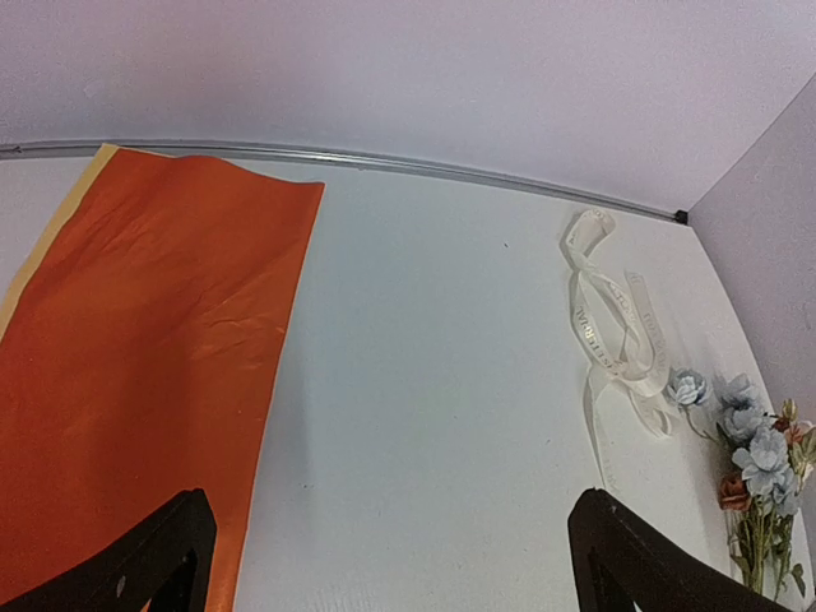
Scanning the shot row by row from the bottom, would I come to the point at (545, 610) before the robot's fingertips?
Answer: Yes.
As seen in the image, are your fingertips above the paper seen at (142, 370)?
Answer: No.
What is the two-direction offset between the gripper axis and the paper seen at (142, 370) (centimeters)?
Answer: You'd move 20.0 cm to the left and 9.1 cm down.
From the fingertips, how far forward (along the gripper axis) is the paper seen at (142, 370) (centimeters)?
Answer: 18.0 cm forward.
